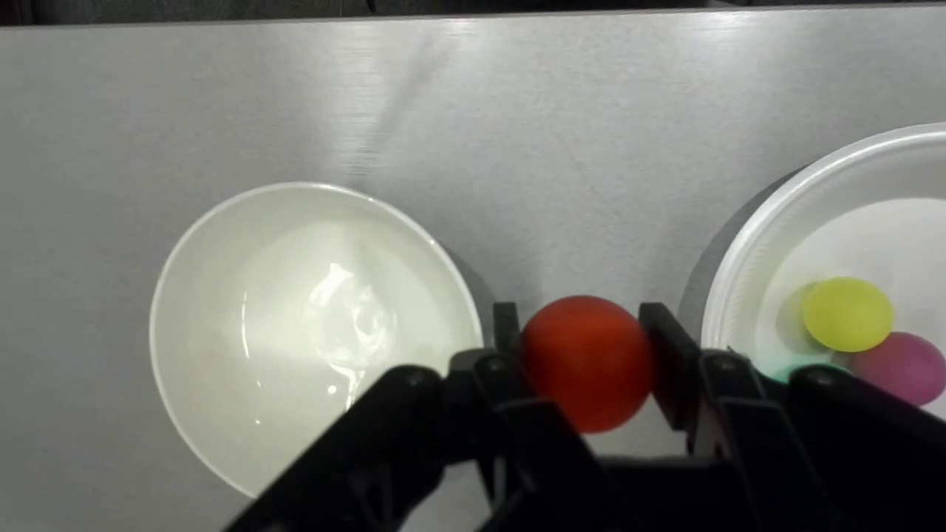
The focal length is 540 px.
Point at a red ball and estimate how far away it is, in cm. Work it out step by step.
Pixel: (586, 346)
Edges: (539, 311), (640, 406)
Apparent size = sqrt((640 - 539)^2 + (406 - 311)^2) = 139 px
Actual size ≈ 3.9 cm
Depth = focal length * actual size / apparent size = 540 * 3.9 / 139 = 15.2 cm
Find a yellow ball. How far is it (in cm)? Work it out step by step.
Pixel: (845, 305)
Edges: (848, 277), (848, 352)
Apparent size = 352 - 277 = 75 px
Actual size ≈ 3.8 cm
Depth = focal length * actual size / apparent size = 540 * 3.8 / 75 = 27.4 cm
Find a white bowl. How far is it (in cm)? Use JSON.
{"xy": [313, 294], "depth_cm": 33.4}
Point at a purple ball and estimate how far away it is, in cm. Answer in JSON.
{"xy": [902, 366], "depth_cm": 26.8}
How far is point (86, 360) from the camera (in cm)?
37.8
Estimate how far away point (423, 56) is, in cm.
31.7
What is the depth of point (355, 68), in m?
0.323
